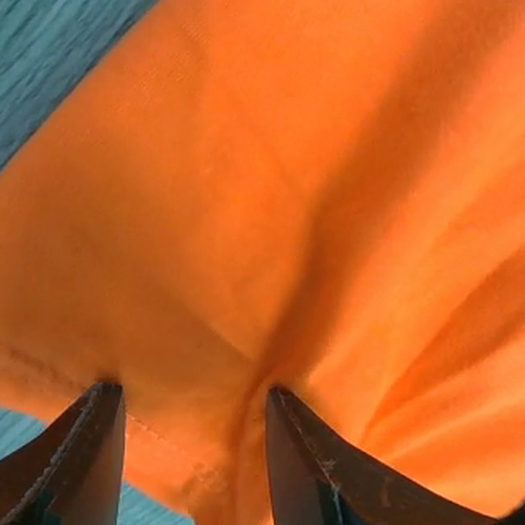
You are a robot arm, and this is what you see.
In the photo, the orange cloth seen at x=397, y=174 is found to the right of the gripper.
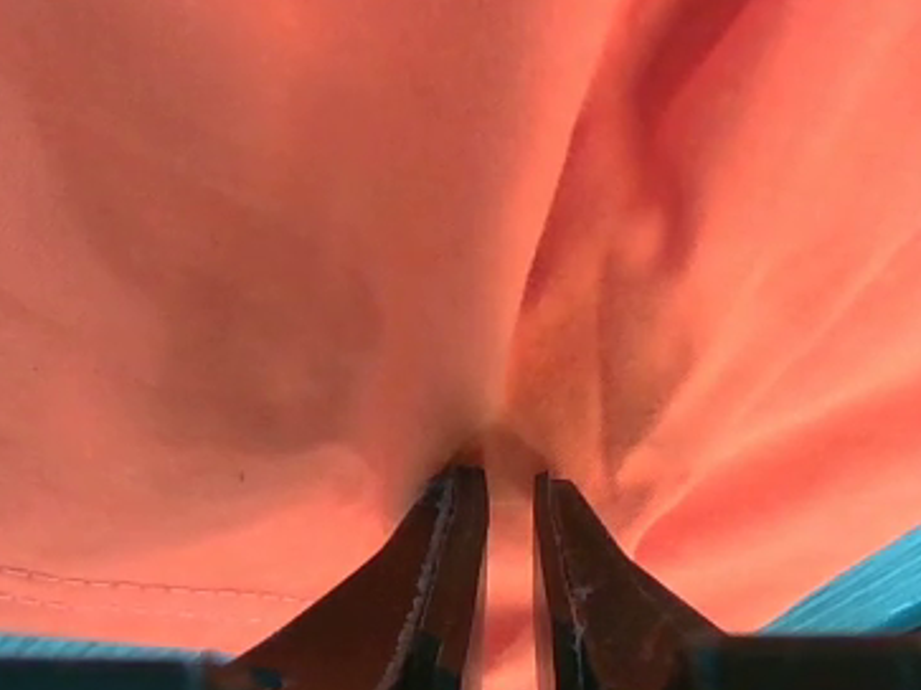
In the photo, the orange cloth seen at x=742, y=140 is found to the right of the gripper.
